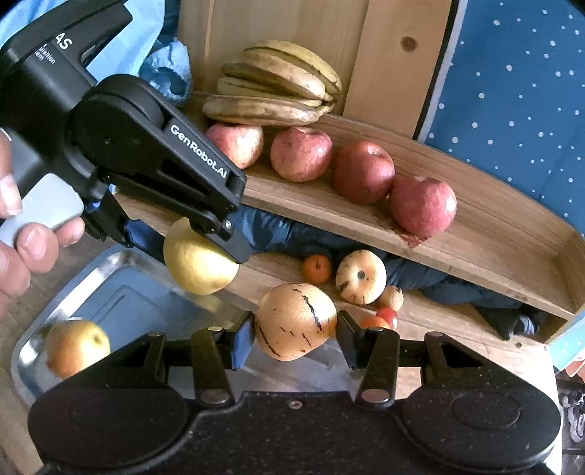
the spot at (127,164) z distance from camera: 8.4 centimeters.
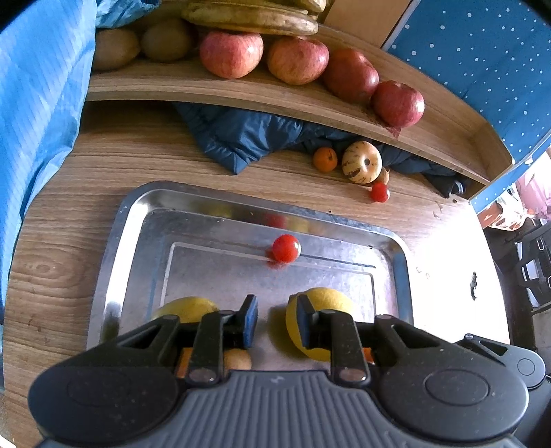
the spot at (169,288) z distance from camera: 18.8 centimeters.
